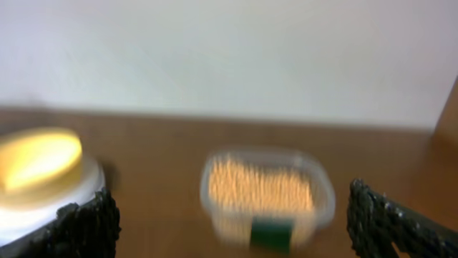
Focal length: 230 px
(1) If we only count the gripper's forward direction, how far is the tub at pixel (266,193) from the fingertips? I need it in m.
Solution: About 0.167 meters.
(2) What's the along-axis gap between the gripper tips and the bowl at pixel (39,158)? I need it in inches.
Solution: About 8.3 inches.
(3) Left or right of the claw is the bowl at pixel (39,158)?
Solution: Left.
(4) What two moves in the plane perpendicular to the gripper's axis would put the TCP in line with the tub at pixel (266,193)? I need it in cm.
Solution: 5.0 centimeters to the right; 13.0 centimeters down.
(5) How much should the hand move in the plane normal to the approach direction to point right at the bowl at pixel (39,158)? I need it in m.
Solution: 0.273 meters to the left; 0.107 meters down.
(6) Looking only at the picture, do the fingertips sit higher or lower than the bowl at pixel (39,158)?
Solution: Lower.
